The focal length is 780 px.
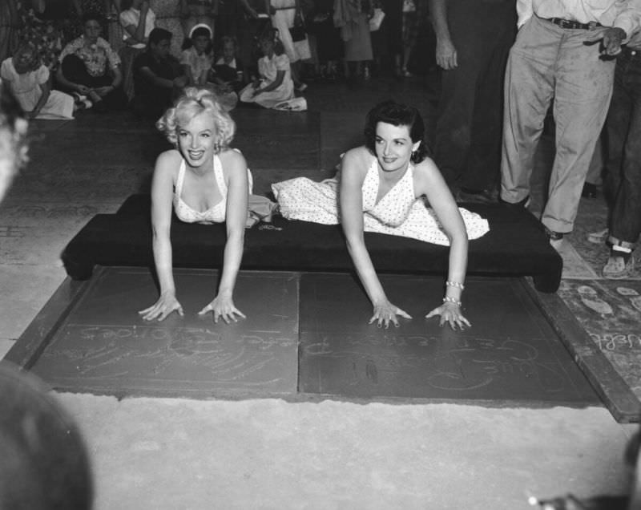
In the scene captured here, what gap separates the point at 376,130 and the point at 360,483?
1.73m

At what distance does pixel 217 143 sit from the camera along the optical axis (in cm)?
391

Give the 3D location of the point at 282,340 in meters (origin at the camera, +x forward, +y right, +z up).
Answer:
(3.58, -0.17, -0.39)

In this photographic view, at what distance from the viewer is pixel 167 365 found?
3.32 meters

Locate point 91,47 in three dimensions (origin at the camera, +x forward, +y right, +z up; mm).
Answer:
(9133, -2663, 2411)

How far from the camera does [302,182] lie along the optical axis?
15.1 feet

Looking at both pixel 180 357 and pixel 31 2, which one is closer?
pixel 180 357

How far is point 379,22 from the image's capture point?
11.0 m

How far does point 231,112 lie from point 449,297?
234 inches

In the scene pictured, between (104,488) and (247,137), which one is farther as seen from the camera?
(247,137)

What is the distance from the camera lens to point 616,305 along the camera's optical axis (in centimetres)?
411

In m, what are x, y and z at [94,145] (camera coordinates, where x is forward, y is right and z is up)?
(7.27, -2.09, 1.01)

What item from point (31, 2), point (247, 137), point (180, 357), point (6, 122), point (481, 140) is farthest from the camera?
point (31, 2)

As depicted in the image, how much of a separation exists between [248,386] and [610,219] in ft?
10.4

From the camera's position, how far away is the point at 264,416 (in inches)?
117

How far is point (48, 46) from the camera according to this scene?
8.91 m

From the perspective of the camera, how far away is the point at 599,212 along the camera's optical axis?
556 centimetres

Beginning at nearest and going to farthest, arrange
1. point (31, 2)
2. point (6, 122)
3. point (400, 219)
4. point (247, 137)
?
point (6, 122), point (400, 219), point (247, 137), point (31, 2)

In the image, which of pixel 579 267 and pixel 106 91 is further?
pixel 106 91

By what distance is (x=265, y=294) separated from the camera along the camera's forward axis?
4035mm

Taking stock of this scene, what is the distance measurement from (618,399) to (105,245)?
254cm

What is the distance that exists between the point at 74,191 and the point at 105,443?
11.3ft

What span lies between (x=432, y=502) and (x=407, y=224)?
197 centimetres
